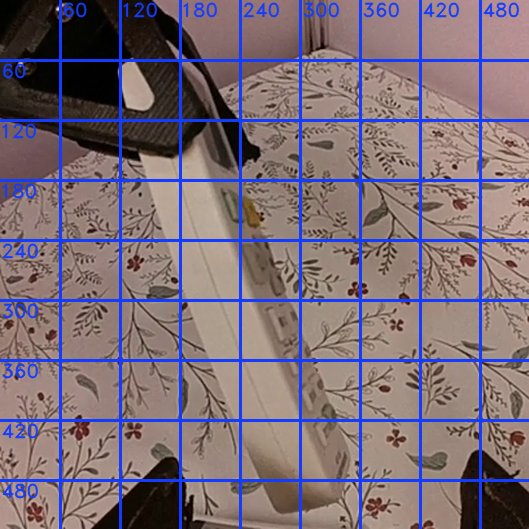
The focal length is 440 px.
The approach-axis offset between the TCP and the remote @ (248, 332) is 3 cm.
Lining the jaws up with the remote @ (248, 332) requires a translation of 2 cm to the left and 2 cm up.
